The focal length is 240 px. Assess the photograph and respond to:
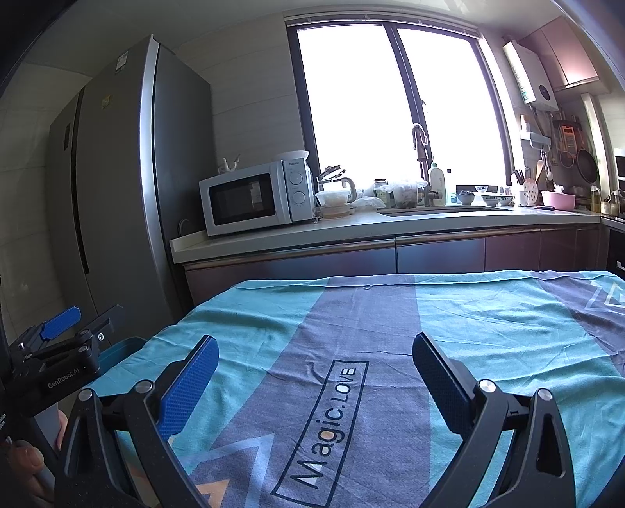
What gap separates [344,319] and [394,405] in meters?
0.17

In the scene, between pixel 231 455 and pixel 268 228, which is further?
pixel 268 228

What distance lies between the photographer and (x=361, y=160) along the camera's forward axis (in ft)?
4.11

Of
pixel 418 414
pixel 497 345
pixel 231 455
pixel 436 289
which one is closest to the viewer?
pixel 231 455

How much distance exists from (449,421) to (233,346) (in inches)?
11.42

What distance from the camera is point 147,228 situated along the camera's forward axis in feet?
2.11

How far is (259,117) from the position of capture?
1.10 meters

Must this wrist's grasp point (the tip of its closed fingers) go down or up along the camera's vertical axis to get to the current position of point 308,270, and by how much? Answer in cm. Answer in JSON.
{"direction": "up", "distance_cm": 3.9}

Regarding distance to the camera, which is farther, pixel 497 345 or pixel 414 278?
pixel 414 278

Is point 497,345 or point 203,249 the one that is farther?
point 203,249

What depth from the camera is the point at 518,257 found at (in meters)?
0.66

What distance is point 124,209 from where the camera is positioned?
0.62 metres

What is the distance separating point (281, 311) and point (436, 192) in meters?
1.07

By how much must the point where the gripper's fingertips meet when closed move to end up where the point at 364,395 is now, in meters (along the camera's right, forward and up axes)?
(0.045, 0.067, -0.077)

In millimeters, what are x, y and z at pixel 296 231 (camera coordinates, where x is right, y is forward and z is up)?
(-54, 728, 122)

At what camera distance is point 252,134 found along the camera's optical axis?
1.13m

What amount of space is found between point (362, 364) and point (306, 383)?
63 mm

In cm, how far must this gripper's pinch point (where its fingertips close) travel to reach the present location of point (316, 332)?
19.5

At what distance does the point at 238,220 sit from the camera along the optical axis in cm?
91.4

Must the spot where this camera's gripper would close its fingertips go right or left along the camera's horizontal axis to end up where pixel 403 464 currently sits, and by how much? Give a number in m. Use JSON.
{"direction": "right", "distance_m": 0.061}

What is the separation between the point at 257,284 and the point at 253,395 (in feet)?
1.10

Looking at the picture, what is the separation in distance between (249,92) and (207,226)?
842mm

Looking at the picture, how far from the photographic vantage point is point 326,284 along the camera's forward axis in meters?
0.47

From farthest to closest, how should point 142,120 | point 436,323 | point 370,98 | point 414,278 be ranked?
point 370,98 → point 142,120 → point 414,278 → point 436,323

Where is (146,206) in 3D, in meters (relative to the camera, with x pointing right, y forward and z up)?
(-0.553, 0.633, 0.213)

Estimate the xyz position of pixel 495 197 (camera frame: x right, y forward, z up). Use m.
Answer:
(0.984, 0.989, 0.401)

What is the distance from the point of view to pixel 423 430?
14.4 centimetres
